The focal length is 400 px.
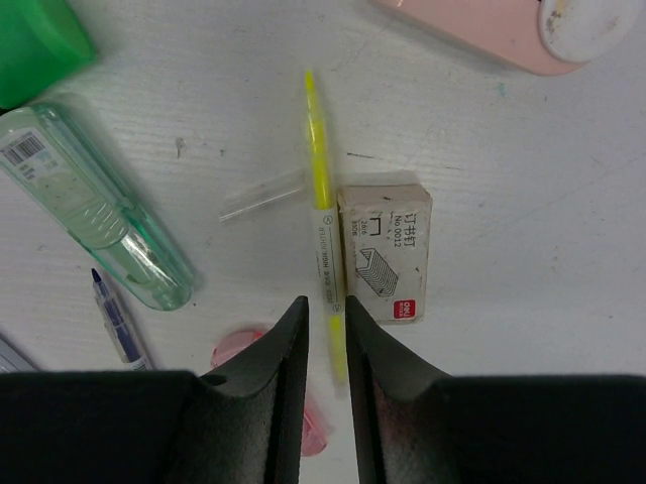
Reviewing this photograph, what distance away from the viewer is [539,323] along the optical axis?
18.5 centimetres

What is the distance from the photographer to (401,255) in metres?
0.14

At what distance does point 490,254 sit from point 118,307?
15.7 cm

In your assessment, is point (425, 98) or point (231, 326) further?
point (231, 326)

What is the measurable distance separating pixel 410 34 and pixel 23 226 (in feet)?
0.51

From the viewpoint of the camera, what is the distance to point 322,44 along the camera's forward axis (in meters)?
0.12

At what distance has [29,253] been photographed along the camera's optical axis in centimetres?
15.4

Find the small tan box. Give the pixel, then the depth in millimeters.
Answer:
[386,251], 143 millimeters

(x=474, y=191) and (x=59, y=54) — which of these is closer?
(x=59, y=54)

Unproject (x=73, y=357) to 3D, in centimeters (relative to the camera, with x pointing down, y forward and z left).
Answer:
(5.0, 18.1, 11.9)

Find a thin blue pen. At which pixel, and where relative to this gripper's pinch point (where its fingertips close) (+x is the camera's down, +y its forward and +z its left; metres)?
(118, 318), offset (0.011, 0.016, 0.088)

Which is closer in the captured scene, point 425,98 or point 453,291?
point 425,98

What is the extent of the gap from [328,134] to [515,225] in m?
0.08

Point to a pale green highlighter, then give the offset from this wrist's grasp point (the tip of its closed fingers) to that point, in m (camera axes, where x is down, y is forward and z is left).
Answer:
(96, 217), offset (-0.028, -0.014, 0.079)

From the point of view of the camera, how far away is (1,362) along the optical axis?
0.579ft

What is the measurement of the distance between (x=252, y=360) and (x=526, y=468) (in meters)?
0.07

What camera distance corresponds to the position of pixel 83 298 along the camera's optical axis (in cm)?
16.6

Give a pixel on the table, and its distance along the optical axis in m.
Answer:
(525, 303), 0.179 m

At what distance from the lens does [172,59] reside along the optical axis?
0.408ft

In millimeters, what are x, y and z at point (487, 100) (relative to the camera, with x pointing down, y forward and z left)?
(-51, 135, -53)

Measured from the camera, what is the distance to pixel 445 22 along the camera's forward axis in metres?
0.10

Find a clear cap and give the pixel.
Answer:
[259,196]

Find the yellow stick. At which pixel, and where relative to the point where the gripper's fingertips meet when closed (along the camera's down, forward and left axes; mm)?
(321,202), offset (-34, -7, 2)
